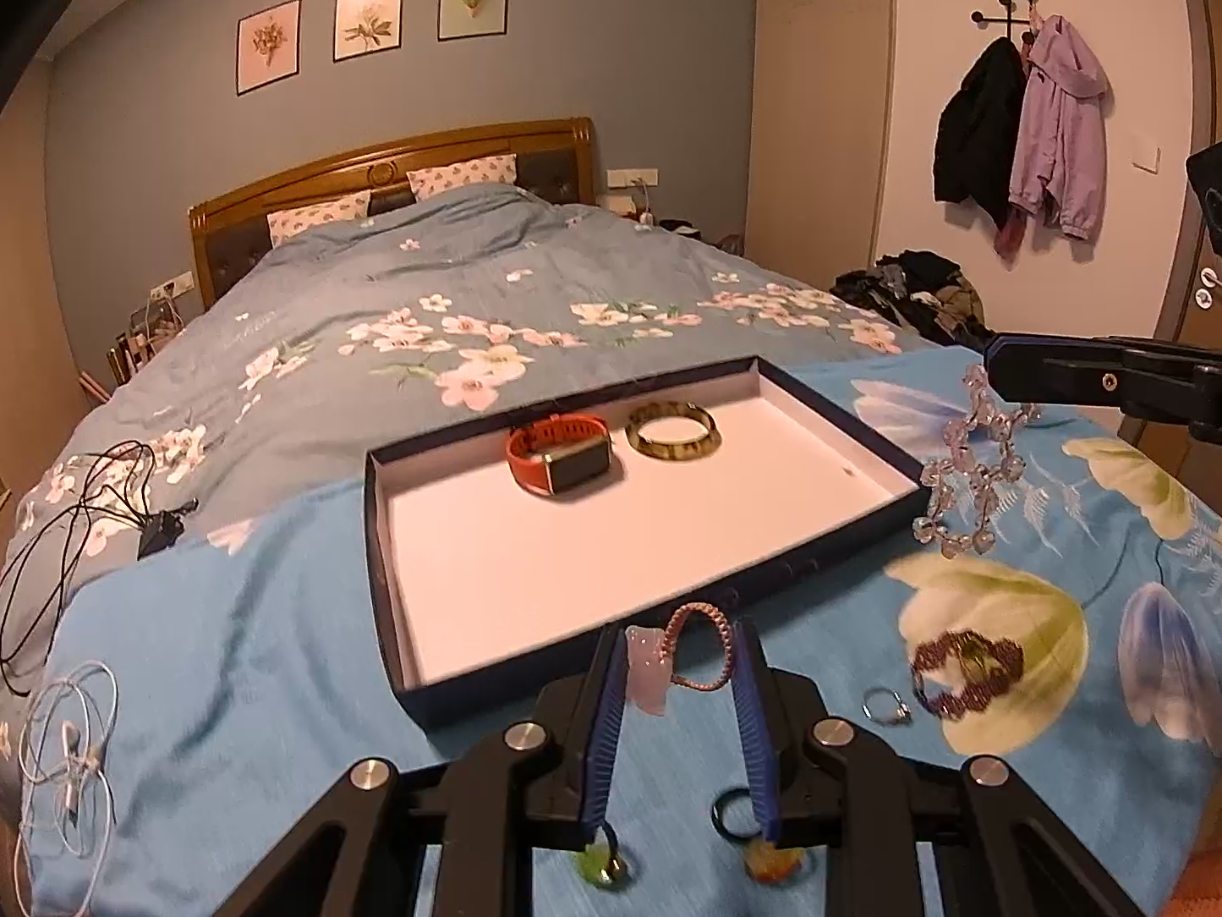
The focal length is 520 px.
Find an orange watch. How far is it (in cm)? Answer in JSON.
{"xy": [555, 455], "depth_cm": 29.1}
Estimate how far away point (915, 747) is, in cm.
18.2
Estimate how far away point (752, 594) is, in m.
0.236
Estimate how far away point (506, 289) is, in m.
0.956
